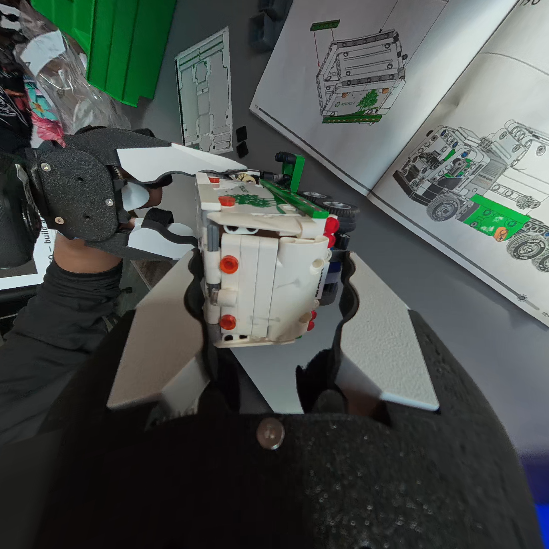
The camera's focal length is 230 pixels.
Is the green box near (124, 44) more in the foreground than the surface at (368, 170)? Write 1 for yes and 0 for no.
0
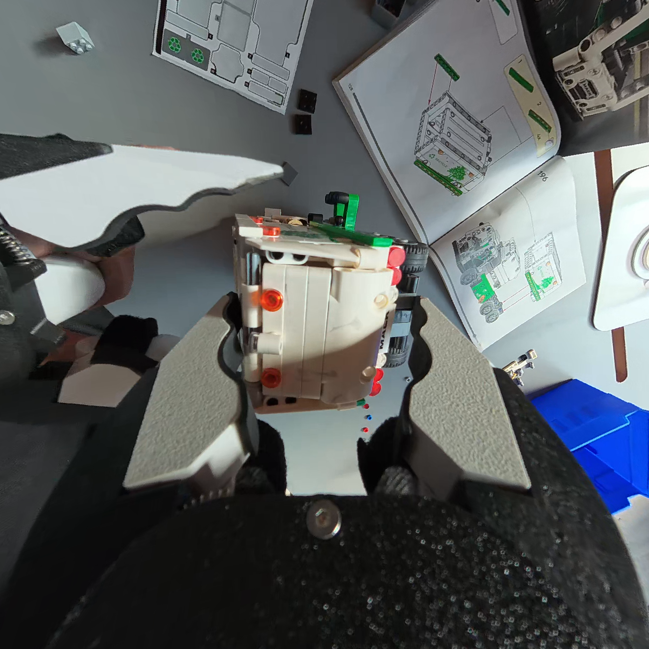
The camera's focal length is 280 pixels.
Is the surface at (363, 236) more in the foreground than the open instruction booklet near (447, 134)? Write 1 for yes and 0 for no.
1
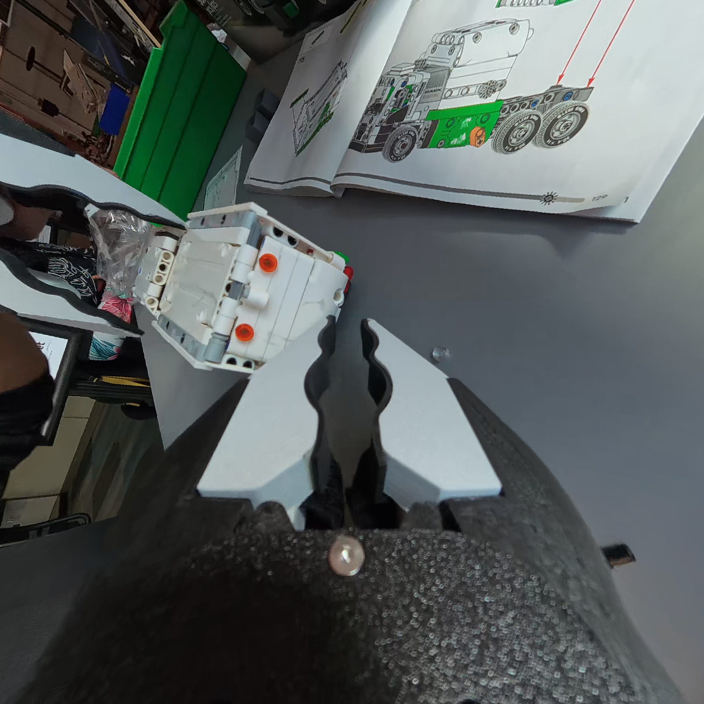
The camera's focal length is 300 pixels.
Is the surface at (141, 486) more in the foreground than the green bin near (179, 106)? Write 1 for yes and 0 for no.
1
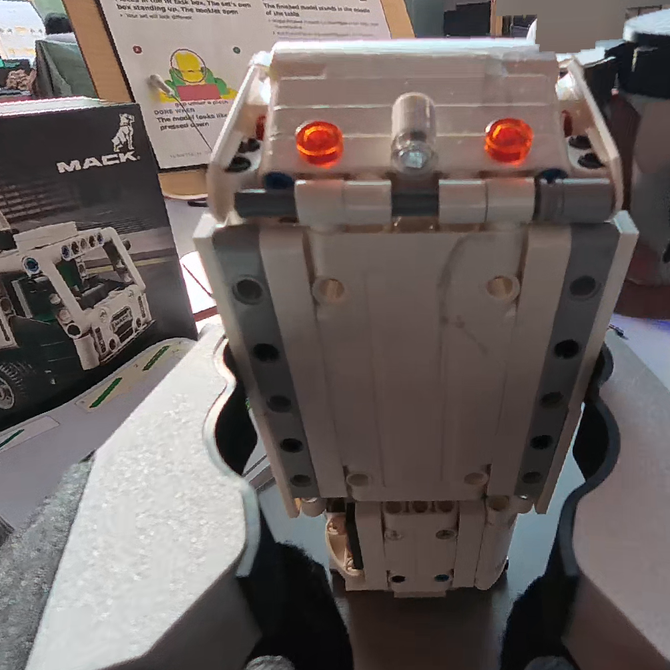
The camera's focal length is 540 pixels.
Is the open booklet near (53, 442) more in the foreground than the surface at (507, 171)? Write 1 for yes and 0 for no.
0
